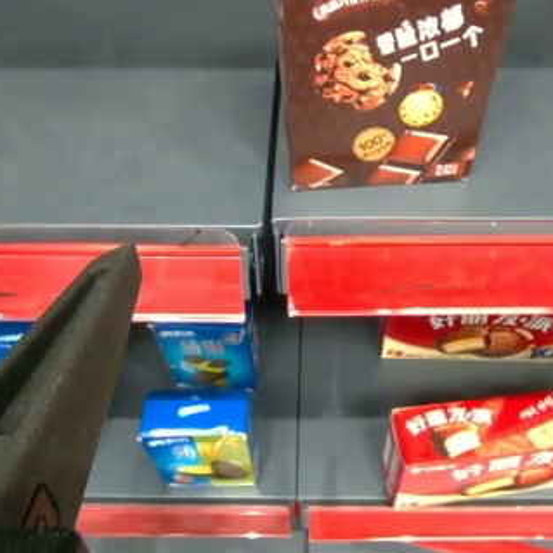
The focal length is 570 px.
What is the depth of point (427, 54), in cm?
24.2
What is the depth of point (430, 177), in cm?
30.1
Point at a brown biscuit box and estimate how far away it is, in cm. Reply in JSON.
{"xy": [394, 33], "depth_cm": 23.1}
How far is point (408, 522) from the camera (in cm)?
61.1
